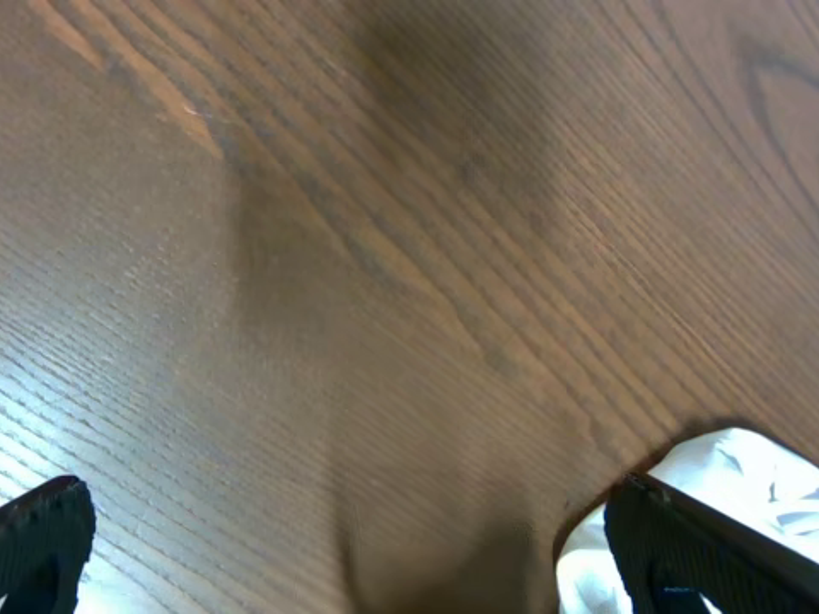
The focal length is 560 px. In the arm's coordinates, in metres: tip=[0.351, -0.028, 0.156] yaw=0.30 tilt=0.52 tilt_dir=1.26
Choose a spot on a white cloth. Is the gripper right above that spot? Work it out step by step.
White cloth: pixel (729, 468)
Going straight down, the gripper lands at: (236, 368)
Gap right in the image ≈ 0.259 m
Gap up in the image ≈ -0.059 m
Image right, in the arm's axes = (cos(yaw), sin(yaw)) = (cos(0.30), sin(0.30)) = (0.955, 0.296)
Image up, in the arm's axes = (-sin(yaw), cos(yaw)) = (-0.296, 0.955)
Move = gap right × image right + gap up × image up = 0.259 × (0.955, 0.296) + (-0.059) × (-0.296, 0.955) = (0.265, 0.020) m
Goal = tip + move = (0.351, -0.028) + (0.265, 0.020) = (0.616, -0.008) m
Length of the move = √(0.265² + 0.020²) = 0.266 m
Lined up (within 0.02 m)? 0.266 ≥ 0.02, so no
